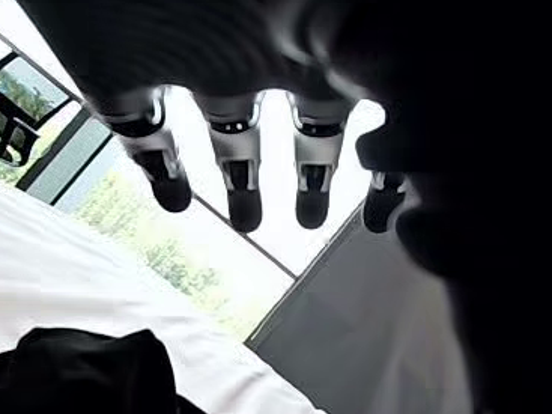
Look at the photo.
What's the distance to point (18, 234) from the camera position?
59.1 cm.
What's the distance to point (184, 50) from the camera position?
9.3 cm.
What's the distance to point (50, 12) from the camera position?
8.7 cm.
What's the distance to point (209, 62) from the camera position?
9.5 cm.
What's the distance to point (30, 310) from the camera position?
39.1 cm.
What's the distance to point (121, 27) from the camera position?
8.9 cm.
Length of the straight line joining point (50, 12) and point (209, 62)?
2.8 cm.
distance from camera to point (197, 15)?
8.4 cm.
